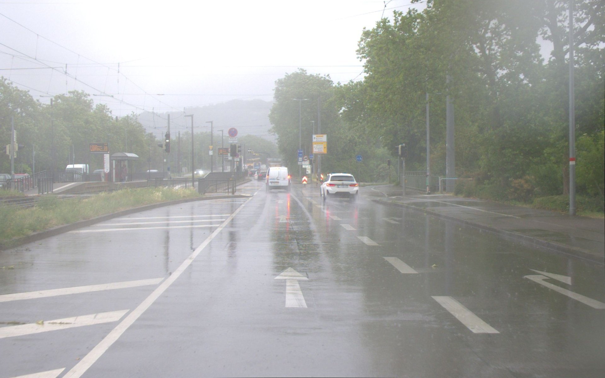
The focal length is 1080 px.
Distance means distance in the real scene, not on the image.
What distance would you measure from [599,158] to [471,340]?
2523 centimetres

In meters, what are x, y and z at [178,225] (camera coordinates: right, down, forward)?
(-3.17, 1.03, 28.03)

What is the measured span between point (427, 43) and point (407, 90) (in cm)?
819

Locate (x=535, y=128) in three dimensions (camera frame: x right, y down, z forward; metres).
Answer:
(10.06, -2.43, 46.15)

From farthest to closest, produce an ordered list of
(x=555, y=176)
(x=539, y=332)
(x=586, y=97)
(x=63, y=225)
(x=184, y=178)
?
(x=184, y=178)
(x=555, y=176)
(x=586, y=97)
(x=63, y=225)
(x=539, y=332)

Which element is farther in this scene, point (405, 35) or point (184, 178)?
point (184, 178)

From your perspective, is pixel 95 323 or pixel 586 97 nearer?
pixel 95 323

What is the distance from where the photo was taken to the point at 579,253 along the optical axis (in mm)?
20429

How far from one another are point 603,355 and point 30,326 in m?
5.35

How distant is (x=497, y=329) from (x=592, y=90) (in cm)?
2674

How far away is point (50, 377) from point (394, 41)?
38966 mm

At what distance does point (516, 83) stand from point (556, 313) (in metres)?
37.8

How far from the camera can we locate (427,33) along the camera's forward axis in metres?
38.6

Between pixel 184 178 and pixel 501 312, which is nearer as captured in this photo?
pixel 501 312

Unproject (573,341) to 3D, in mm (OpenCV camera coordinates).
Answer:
(2504, 1425, 9884)

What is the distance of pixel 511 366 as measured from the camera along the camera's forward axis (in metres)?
8.54

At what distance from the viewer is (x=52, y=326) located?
1050 centimetres

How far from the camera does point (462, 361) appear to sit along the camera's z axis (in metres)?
8.68

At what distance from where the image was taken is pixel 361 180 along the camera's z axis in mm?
54474

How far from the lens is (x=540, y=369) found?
846 centimetres

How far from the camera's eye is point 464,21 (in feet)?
116

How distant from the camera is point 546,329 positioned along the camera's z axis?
10550 mm

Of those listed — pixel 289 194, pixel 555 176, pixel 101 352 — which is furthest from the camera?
pixel 289 194
